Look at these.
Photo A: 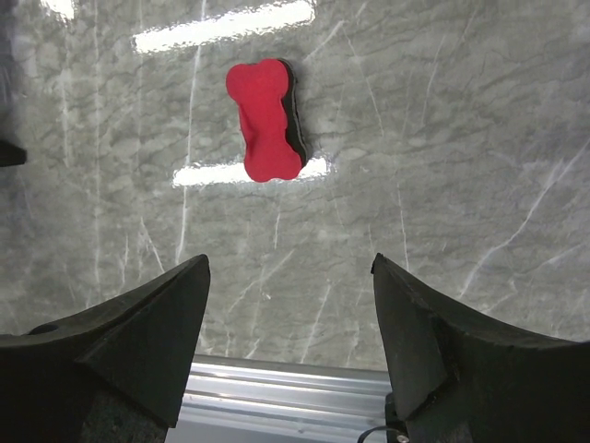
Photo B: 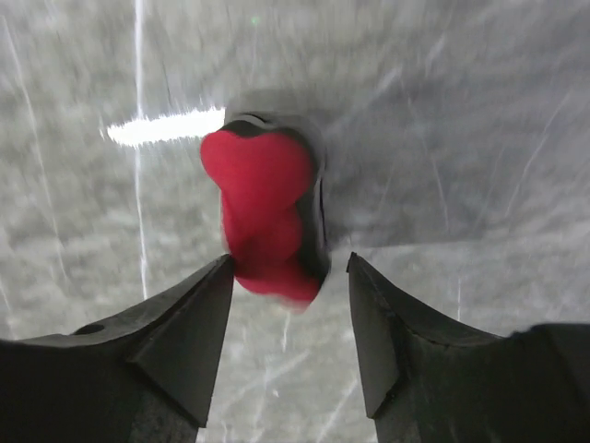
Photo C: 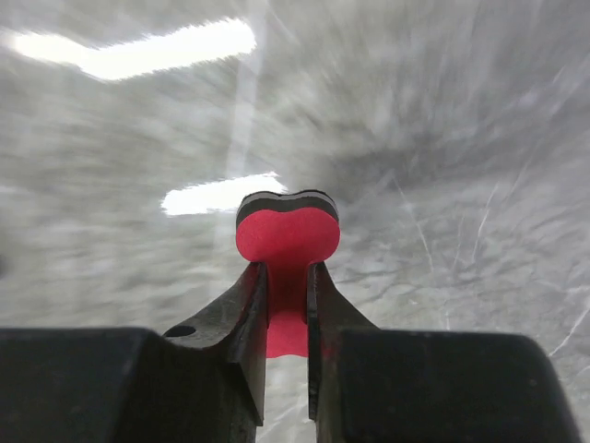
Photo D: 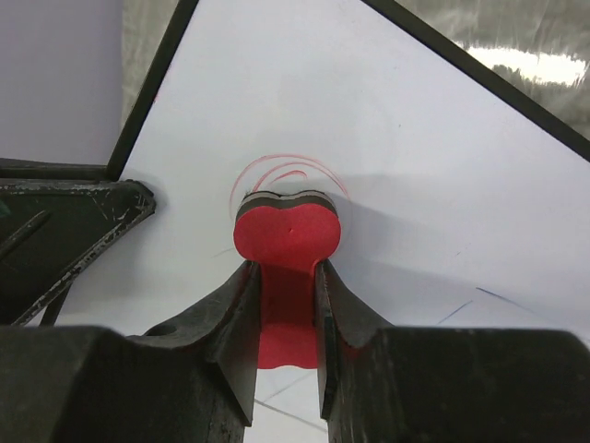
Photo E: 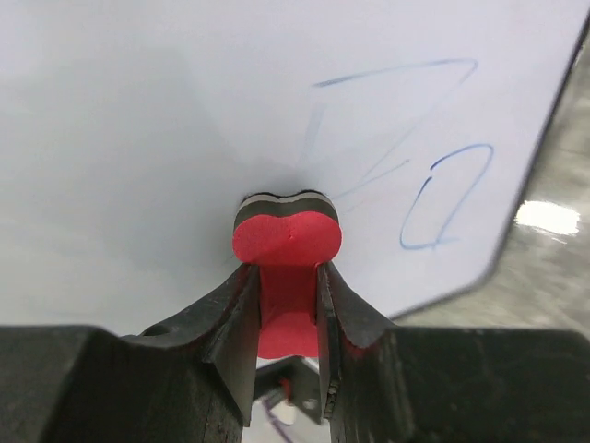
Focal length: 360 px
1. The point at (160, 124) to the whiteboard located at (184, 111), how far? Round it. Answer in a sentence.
Measured in 3D, the distance from the point at (160, 124) to the whiteboard located at (184, 111) is 1 cm.
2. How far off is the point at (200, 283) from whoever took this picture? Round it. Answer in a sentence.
The range from the camera to the point at (200, 283) is 16 cm.
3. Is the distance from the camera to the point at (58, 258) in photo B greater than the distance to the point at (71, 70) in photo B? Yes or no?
yes
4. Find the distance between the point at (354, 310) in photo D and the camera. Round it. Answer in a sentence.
Measured from the camera, the point at (354, 310) in photo D is 9 cm away.
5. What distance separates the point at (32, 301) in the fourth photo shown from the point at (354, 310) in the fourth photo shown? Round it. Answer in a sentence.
The distance of the point at (32, 301) in the fourth photo shown from the point at (354, 310) in the fourth photo shown is about 13 cm.
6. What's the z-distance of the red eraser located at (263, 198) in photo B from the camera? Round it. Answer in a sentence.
Along the camera's viewing axis, the red eraser located at (263, 198) in photo B is 12 cm out.
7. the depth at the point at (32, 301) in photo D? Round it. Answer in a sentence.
Along the camera's viewing axis, the point at (32, 301) in photo D is 14 cm out.
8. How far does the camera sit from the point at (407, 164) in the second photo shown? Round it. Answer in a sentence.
The point at (407, 164) in the second photo shown has a depth from the camera of 14 cm.
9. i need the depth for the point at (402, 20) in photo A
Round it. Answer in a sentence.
The range from the camera to the point at (402, 20) in photo A is 20 cm.
